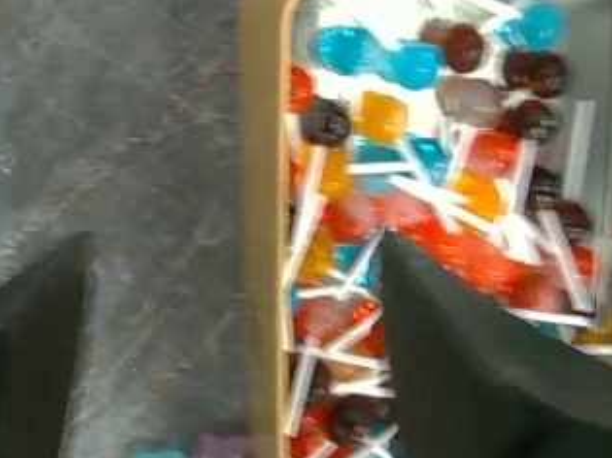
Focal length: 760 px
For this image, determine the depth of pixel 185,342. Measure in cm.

~22.7 centimetres

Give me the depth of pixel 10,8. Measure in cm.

~18.7 centimetres

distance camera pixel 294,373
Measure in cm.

~21.9 centimetres

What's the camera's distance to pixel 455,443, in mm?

~89 millimetres

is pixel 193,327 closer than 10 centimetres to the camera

no

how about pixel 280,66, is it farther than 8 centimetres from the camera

yes

